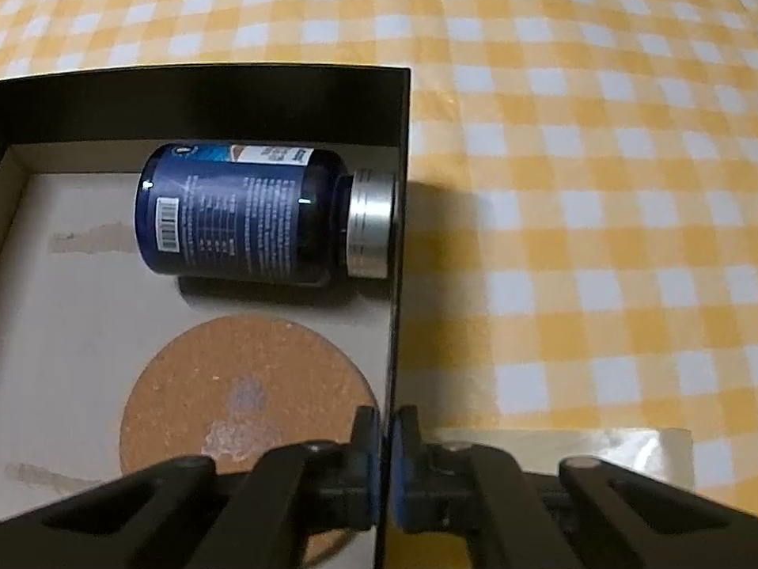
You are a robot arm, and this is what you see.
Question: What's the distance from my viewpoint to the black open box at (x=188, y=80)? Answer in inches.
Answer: about 8 in

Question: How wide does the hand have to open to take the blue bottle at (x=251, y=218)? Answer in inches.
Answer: about 2 in

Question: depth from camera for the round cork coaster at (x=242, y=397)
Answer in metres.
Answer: about 0.21 m

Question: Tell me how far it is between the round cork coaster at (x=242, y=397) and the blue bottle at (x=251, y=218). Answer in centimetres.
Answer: about 7 cm

